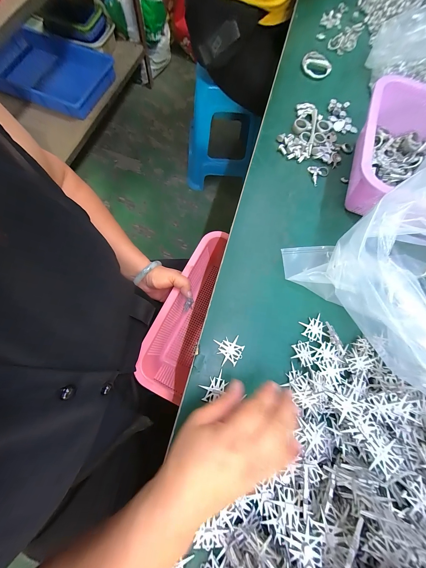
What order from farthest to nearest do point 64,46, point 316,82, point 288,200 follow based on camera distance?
point 64,46 → point 316,82 → point 288,200

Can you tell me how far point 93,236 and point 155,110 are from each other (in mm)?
1571

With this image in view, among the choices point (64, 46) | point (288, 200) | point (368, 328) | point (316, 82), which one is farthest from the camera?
point (64, 46)

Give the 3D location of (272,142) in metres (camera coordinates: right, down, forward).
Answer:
(0.107, -0.254, 0.355)

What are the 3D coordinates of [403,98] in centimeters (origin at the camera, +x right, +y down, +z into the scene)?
(30.0, -29.1, 31.0)

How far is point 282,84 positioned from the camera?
0.391m

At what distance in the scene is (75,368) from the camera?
0.153 metres

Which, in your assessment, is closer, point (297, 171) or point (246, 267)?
point (246, 267)

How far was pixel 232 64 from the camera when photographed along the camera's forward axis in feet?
1.970

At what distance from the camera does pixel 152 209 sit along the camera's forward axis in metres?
1.117

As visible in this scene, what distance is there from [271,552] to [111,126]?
175.2 cm

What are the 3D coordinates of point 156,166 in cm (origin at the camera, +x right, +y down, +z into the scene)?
(-34.5, -71.3, 120.4)

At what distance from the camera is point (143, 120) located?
1275 millimetres

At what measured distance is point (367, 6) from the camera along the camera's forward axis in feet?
1.549

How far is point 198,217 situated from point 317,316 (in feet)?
3.162

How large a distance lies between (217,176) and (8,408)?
1.158 metres

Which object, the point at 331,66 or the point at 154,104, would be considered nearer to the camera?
the point at 331,66

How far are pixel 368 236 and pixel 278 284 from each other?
11.4 centimetres

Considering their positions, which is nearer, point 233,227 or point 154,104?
point 233,227

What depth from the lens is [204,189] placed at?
1133 millimetres

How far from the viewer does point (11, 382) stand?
0.123 m

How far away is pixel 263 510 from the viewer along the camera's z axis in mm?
210

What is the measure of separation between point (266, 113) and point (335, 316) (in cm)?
38.3
